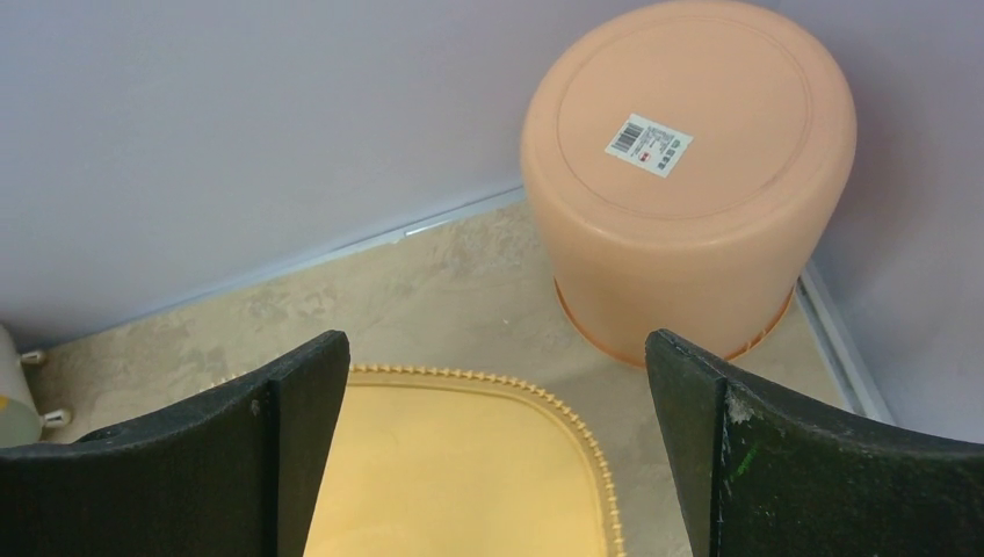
The Euclidean distance from the gripper fingertips to the peach bucket seen at (685, 174) is twenty centimetres.
